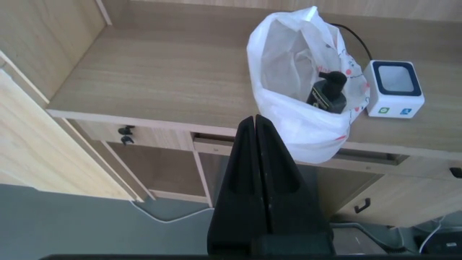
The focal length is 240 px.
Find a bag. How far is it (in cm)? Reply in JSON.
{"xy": [296, 46], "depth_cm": 60.2}
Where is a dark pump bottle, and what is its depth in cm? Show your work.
Position in the image: (326, 98)
Opposite edges: (315, 83), (344, 96)
Span in pixels = √((344 − 315)² + (96 − 83)²) = 32 px
Actual span ≈ 5.5 cm
Distance = focal length × actual span ÷ span in pixels = 240 × 5.5 ÷ 32 = 41.2 cm
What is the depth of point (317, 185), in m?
1.147
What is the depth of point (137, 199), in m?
1.075
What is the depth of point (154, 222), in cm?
107.1
